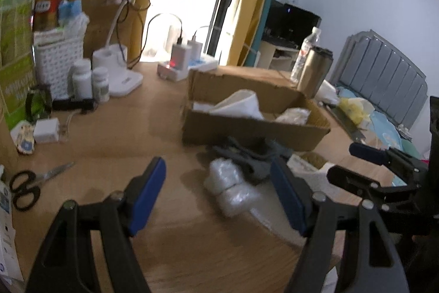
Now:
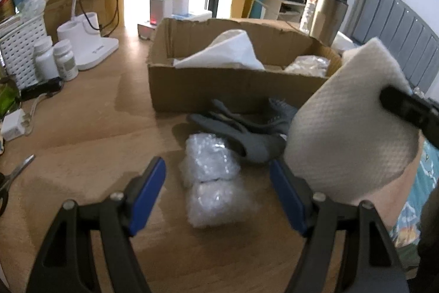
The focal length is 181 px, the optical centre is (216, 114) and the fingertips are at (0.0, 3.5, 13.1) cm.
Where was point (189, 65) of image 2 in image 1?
[218, 114]
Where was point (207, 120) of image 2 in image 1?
[224, 150]
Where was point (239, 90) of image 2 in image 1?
[246, 131]
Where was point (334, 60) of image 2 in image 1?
[314, 110]
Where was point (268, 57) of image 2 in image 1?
[264, 106]
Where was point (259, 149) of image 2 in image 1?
[261, 169]
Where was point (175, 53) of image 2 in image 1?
[193, 96]
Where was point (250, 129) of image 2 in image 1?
[254, 157]
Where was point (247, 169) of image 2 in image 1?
[254, 183]
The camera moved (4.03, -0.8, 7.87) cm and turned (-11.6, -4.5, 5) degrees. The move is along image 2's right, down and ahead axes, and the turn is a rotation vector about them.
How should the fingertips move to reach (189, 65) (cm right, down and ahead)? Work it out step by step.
In image 1: (218, 114)
Lens distortion: small
Corrected for the turn = (218, 114) rotated by (11.6, 4.5, -5) degrees = (231, 76)
Parallax in x = 231 - 189 = 42 px
Pixels from centre = 231 - 216 = 15 px
Depth = (focal length * move right - pixels from centre * move ahead) / parallax = (181 * 4.03 - 15 * 7.87) / 42 = (729.43 - 118.05) / 42 = 611.38 / 42 = 14.6 cm
Right of the camera ≈ -2.2 cm
Down from the camera ≈ -4.1 cm
Offset = (right, down, depth) - fingertips = (-2.2, -4.1, 14.6) - (0.0, 3.5, 13.1) = (-2.2, -7.6, 1.5) cm
Would the fingertips close on that exact spot? no
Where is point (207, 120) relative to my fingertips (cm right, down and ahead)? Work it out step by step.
In image 1: (224, 150)
Lens distortion: small
Corrected for the turn = (224, 150) rotated by (11.6, 4.5, -5) degrees = (240, 112)
Parallax in x = 240 - 207 = 33 px
Pixels from centre = 240 - 216 = 24 px
Depth = (focal length * move right - pixels from centre * move ahead) / parallax = (181 * 4.03 - 24 * 7.87) / 33 = (729.43 - 188.88) / 33 = 540.55 / 33 = 16.4 cm
Right of the camera = (x - centre x) * depth / focal length = (207 - 216) * 16.4 / 181 = -0.8 cm
Down from the camera = (y - centre y) * depth / focal length = (120 - 114) * 16.4 / 181 = 0.5 cm
Offset = (right, down, depth) - fingertips = (-0.8, 0.5, 16.4) - (0.0, 3.5, 13.1) = (-0.8, -3.0, 3.3) cm
Would the fingertips close on that exact spot? no
